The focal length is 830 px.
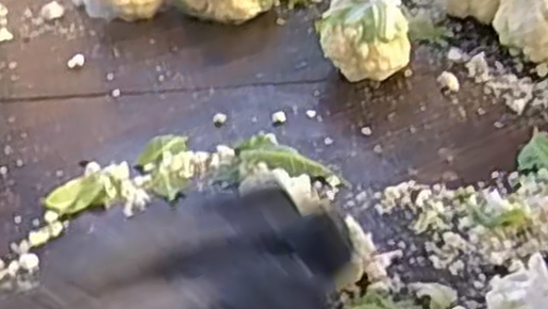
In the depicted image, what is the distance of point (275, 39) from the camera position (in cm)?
155.3

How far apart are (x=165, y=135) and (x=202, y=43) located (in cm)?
36.0

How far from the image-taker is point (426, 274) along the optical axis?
38.44 inches

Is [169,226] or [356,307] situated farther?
[169,226]

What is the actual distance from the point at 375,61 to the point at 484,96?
0.633ft

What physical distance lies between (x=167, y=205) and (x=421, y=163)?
361 mm

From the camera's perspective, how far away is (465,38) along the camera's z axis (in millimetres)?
1548

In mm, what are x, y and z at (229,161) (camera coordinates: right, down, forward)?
(-63, 10, 1174)

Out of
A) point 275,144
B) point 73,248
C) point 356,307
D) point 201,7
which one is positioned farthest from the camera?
point 201,7

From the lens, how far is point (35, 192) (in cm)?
111.4

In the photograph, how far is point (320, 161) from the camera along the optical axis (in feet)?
3.903

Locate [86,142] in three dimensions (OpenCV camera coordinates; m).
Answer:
(-0.271, -0.018, 1.219)

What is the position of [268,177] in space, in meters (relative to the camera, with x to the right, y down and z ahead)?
(-0.007, 0.031, 1.116)

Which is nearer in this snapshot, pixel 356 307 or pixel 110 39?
pixel 356 307

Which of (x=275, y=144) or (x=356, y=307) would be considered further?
(x=275, y=144)

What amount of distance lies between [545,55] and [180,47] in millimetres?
643

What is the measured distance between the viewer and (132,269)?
98.7 centimetres

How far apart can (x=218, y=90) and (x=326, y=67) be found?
19.2 cm

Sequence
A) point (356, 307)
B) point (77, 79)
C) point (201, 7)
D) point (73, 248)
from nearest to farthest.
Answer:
point (356, 307), point (73, 248), point (77, 79), point (201, 7)

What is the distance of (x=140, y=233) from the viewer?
1056mm

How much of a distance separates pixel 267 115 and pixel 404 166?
24.4cm

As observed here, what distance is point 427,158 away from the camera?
3.908 feet

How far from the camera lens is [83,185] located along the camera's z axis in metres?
1.107
